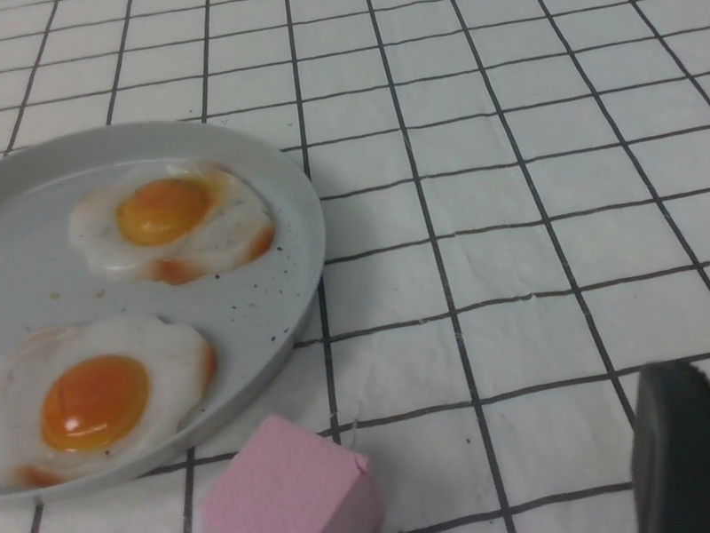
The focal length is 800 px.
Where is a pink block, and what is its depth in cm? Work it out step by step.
Location: (295, 474)
Opposite edges: (222, 474), (371, 474)
Apparent size = 371 - 222 = 149 px
Actual size: about 4.1 cm
Distance = focal length * actual size / apparent size = 800 * 4.1 / 149 = 22.0 cm
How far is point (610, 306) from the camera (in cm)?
29.6
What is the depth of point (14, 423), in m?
0.272
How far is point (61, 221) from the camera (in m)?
0.354
